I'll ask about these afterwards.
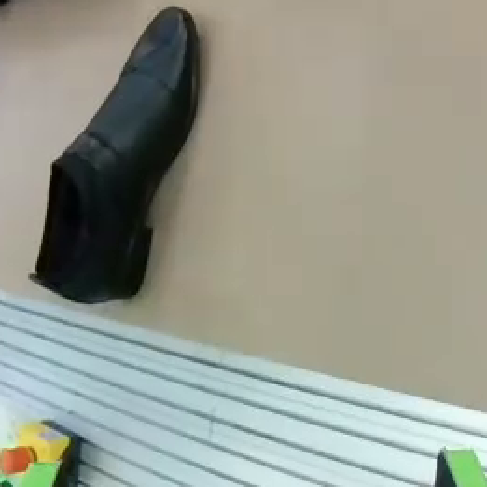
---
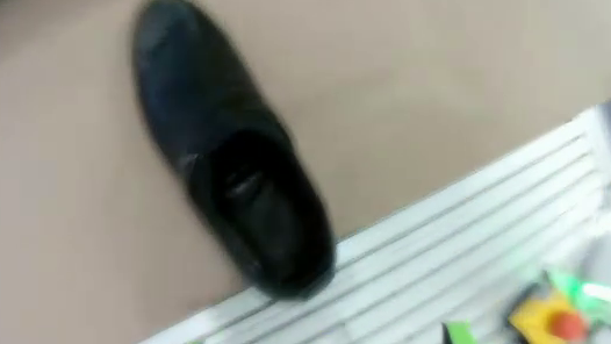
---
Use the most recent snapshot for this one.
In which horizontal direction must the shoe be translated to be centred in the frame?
right

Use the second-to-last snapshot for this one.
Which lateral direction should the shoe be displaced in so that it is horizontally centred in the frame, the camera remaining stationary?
right

